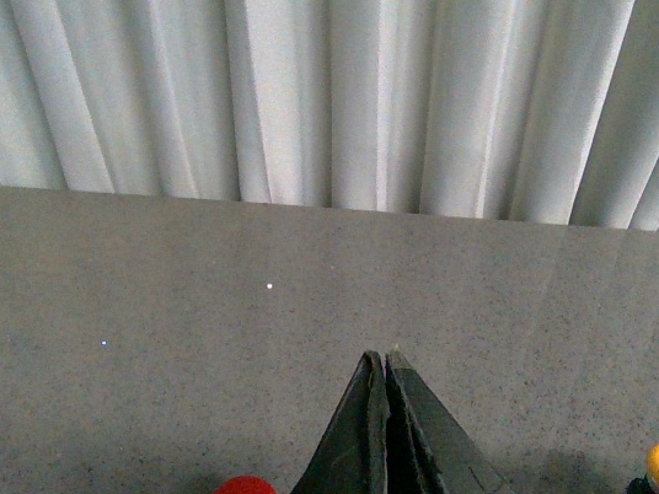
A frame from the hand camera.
Where in the image do you see the white pleated curtain, and how far from the camera (in mm)? Don't guess: give 'can't see it' if it isn't shown.
(338, 86), 626 mm
Point (519, 447) or point (237, 247), farther from camera?
Point (237, 247)
